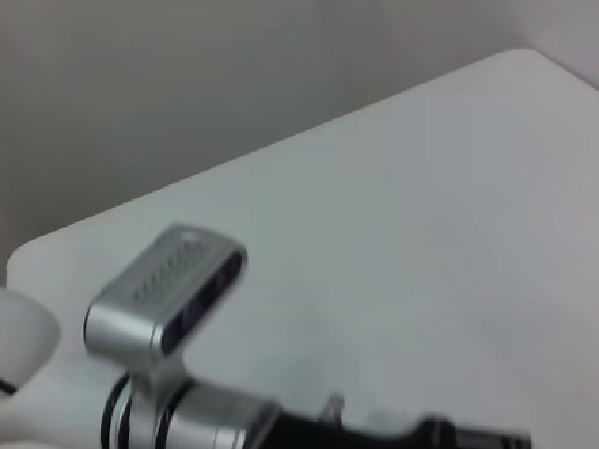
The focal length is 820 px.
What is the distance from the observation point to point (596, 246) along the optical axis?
59.4 centimetres

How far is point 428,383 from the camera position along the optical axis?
537mm

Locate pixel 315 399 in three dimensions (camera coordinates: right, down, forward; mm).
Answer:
(11, 118, 552)

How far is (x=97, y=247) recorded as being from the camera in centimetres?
78.5

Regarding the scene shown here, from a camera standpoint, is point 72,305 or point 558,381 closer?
point 558,381

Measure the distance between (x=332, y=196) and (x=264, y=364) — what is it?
0.200 metres

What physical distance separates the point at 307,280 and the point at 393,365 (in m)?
0.123

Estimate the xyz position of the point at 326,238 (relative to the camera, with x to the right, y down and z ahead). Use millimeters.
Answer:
(23, 11, 691)

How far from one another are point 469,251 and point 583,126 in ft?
0.562

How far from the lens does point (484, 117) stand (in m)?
0.766

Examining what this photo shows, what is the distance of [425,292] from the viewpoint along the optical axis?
0.606 m

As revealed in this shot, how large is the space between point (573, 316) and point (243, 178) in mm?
364

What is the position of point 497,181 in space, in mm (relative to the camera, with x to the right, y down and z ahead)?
(162, -35, 686)

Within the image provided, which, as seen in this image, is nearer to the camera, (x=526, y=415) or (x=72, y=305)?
(x=526, y=415)

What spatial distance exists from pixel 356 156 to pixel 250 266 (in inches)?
6.36

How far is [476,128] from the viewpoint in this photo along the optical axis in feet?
2.481

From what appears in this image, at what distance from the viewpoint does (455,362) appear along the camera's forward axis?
54.5 cm

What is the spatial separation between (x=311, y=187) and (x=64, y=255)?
250 mm

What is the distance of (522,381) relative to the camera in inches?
20.42

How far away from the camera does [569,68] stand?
0.774 metres
